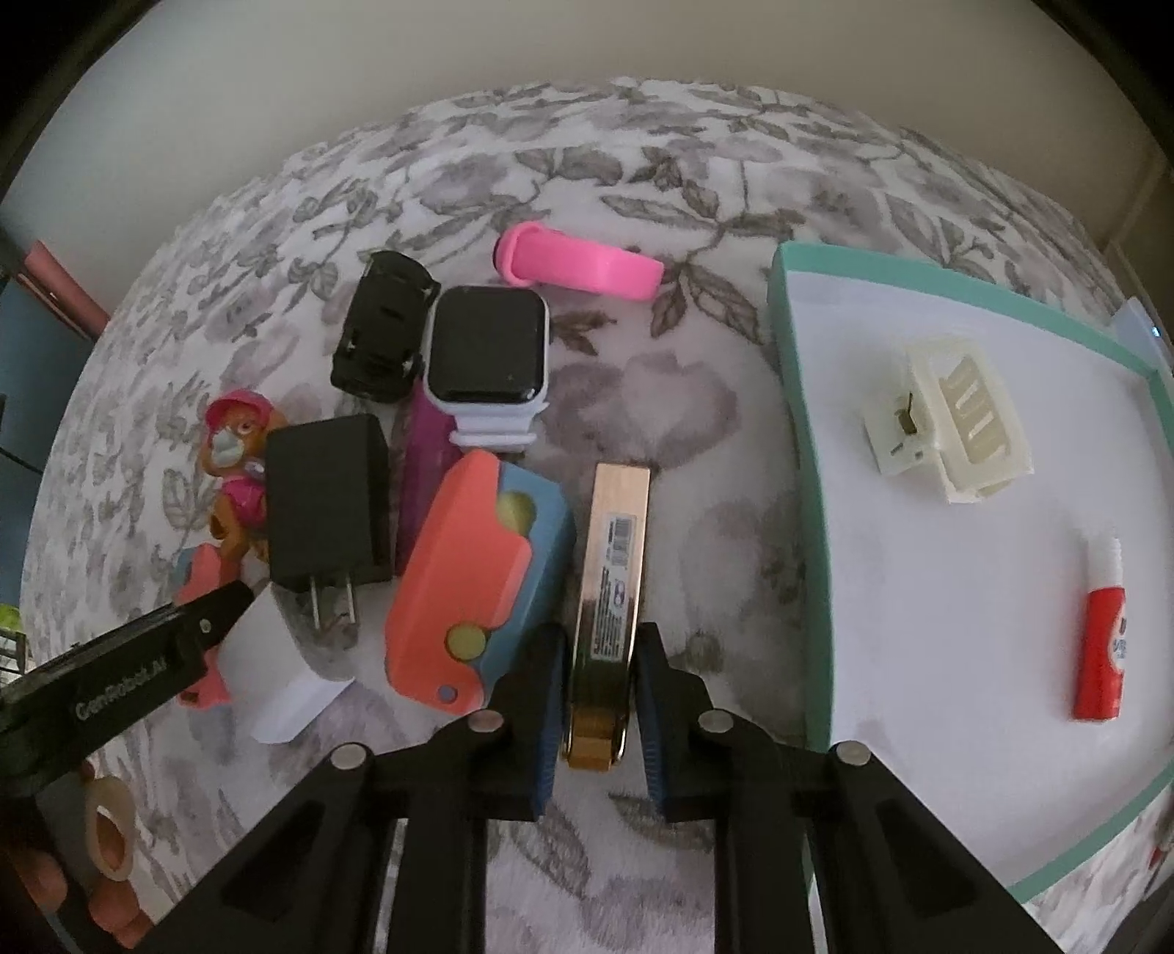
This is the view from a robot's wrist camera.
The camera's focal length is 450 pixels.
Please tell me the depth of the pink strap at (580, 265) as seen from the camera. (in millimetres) I'd estimate 119 mm.
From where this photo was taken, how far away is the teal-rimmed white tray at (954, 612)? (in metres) Estimated at 0.11 m.
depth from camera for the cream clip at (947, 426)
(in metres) Looks like 0.10 m.
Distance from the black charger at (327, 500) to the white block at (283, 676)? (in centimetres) It's about 6 cm.
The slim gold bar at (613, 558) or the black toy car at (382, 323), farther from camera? The black toy car, it's more distant.
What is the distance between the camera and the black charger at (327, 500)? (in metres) Depth: 0.12 m.
